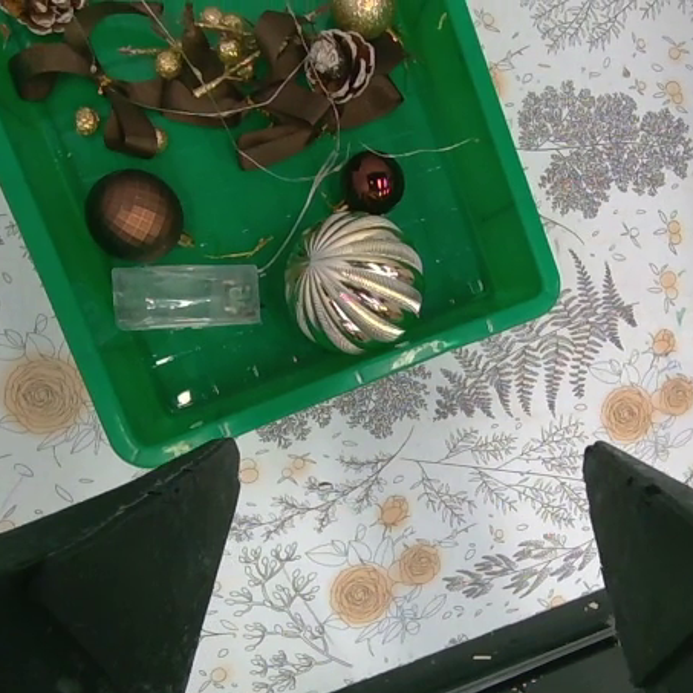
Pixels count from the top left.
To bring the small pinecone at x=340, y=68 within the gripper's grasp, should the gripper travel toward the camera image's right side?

No

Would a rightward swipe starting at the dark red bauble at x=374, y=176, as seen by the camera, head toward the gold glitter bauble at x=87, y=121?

No

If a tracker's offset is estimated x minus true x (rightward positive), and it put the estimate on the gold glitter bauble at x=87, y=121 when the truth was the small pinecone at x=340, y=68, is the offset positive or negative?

Negative

